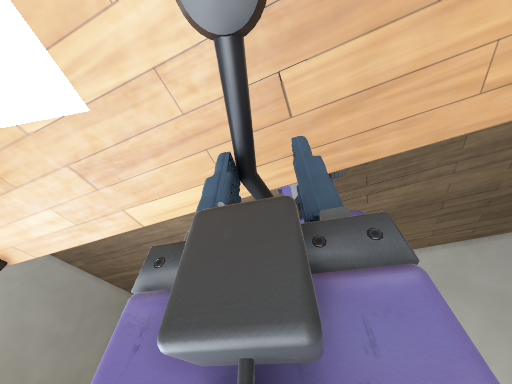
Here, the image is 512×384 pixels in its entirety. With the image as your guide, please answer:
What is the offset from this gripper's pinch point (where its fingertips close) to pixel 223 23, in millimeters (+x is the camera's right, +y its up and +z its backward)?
(-21, 52, 65)

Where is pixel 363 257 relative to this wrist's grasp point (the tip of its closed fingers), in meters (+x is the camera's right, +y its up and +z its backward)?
(0.026, -0.046, 0.096)

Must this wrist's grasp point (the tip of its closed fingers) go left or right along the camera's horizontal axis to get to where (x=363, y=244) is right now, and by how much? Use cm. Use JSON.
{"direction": "right", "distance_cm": 2.8}

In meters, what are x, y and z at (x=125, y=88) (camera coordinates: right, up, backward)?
(-0.224, 0.177, -0.337)

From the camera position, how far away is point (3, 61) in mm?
311

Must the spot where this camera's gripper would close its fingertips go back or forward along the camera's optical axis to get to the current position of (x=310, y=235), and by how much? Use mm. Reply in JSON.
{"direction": "back", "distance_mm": 87}

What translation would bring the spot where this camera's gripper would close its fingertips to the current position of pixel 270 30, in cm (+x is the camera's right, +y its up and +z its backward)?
(1.5, 20.8, -12.8)

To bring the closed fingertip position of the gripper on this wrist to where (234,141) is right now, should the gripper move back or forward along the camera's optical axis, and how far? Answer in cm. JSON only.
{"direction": "back", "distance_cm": 2.0}

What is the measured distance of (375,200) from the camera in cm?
155.2

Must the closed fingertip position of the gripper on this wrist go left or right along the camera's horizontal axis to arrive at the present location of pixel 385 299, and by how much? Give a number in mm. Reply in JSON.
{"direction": "right", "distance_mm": 27}

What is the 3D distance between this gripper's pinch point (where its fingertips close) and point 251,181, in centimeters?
2.0

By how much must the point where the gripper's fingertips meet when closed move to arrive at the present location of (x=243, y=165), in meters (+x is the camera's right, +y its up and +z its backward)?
(-0.016, -0.006, 0.009)

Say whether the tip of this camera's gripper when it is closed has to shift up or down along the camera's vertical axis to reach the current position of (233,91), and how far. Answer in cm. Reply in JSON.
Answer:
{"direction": "up", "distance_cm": 3.2}

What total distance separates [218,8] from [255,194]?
0.385 feet

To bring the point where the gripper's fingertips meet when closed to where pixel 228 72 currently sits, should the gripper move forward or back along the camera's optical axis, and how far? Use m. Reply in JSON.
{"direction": "back", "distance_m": 0.050}

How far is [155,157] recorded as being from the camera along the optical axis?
42.9cm

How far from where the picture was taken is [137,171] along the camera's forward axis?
45.5 centimetres

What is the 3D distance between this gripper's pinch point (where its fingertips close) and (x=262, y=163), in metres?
0.285
